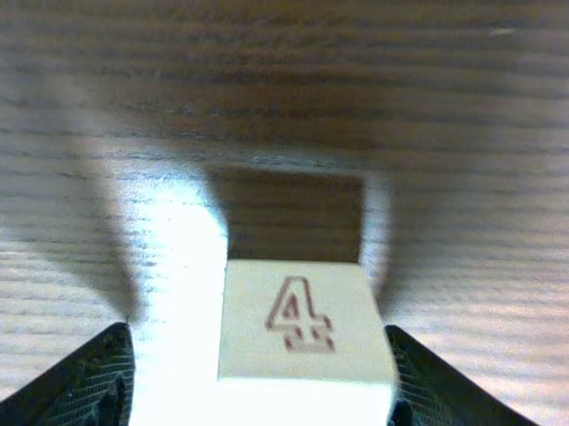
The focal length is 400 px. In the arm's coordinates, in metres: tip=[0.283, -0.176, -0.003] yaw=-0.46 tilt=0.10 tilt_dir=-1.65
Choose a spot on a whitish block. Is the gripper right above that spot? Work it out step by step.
Whitish block: at (308, 374)
Going straight down, the gripper lands at: (250, 325)
Error right in the picture ≈ 0.009 m
Error up in the picture ≈ 0.021 m, after correcting for the viewing angle (in raw pixels, the point is below the landing spot)
Picture right, in the arm's axes = (cos(yaw), sin(yaw)) = (cos(-0.46), sin(-0.46)) = (0.896, -0.444)
Picture up, in the arm's axes = (-sin(yaw), cos(yaw)) = (0.444, 0.896)
Move = error right * picture right + error up * picture up = 0.009 * (0.896, -0.444) + 0.021 * (0.444, 0.896) = (0.017, 0.015) m
Goal = tip + move = (0.283, -0.176) + (0.017, 0.015) = (0.300, -0.161) m
Length of the move = sqrt(0.017^2 + 0.015^2) = 0.023 m
Lined up (within 0.02 m)? 0.023 >= 0.02, so no
